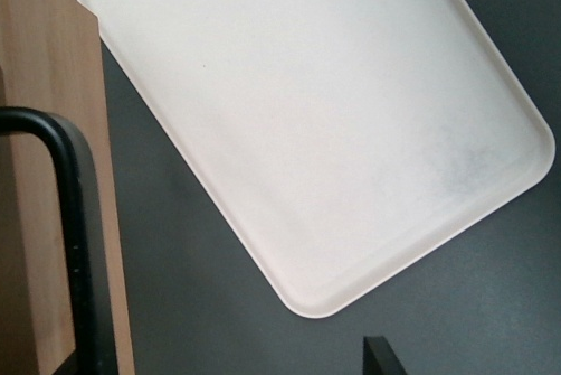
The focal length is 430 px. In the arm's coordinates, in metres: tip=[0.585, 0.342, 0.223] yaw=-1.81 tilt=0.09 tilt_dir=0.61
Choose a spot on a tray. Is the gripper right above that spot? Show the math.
Tray: pixel (316, 67)
Going straight down, the gripper lands at: (266, 236)
Offset right in the image ~ 0.046 m
Offset up in the image ~ 0.147 m
Image right, in the arm's axes = (cos(yaw), sin(yaw)) = (cos(-1.81), sin(-1.81)) = (-0.237, -0.972)
Image up, in the arm's axes = (-sin(yaw), cos(yaw)) = (0.972, -0.237)
Move = offset right * image right + offset up * image up = 0.046 * (-0.237, -0.972) + 0.147 * (0.972, -0.237) = (0.132, -0.080) m
Goal = tip + move = (0.585, 0.342) + (0.132, -0.080) = (0.717, 0.262) m
Length of the move = sqrt(0.132**2 + (-0.080)**2) = 0.154 m
Lined up (within 0.02 m)? 0.154 >= 0.02, so no
